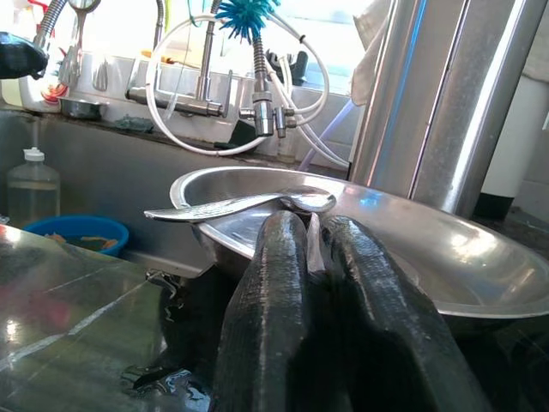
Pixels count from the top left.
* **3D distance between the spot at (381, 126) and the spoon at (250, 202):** 0.16 m.
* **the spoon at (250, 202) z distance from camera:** 0.19 m.
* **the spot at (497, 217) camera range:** 0.44 m.
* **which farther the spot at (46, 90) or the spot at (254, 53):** The spot at (46, 90).
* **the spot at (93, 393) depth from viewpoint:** 0.10 m.
